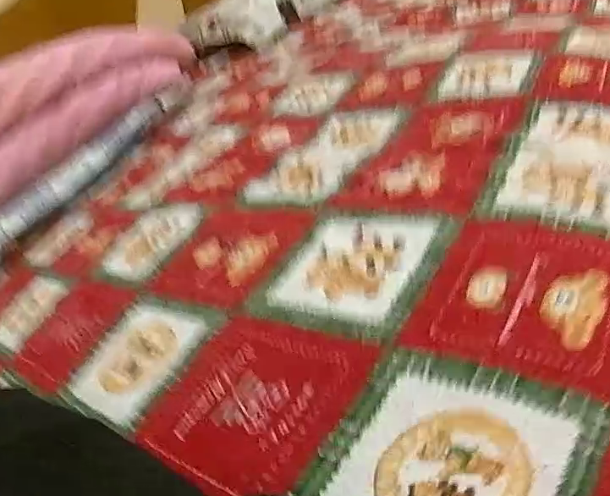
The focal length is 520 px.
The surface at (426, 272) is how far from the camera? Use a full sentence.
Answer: The surface at (426, 272) sits 243 millimetres from the camera.
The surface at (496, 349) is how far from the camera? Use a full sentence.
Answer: The surface at (496, 349) sits 192 millimetres from the camera.
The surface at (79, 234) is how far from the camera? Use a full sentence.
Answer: The surface at (79, 234) sits 505 millimetres from the camera.
